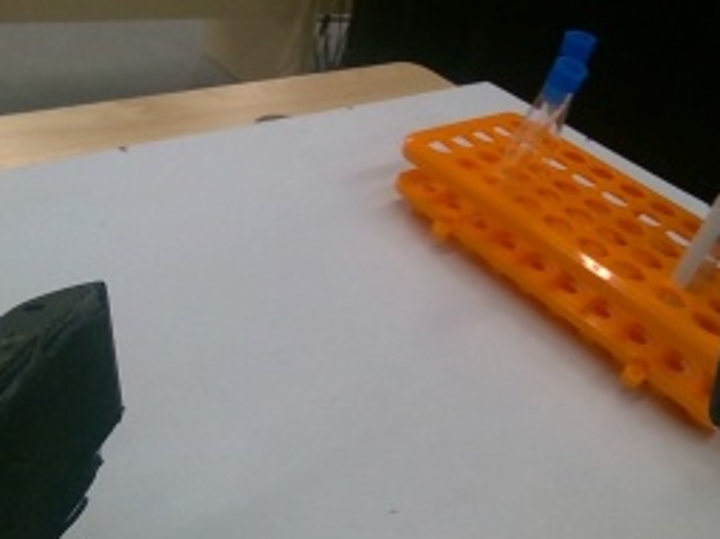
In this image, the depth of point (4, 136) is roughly 411 millimetres.
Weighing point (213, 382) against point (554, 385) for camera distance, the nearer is point (213, 382).
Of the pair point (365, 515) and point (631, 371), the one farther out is point (631, 371).
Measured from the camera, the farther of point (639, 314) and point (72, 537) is point (639, 314).
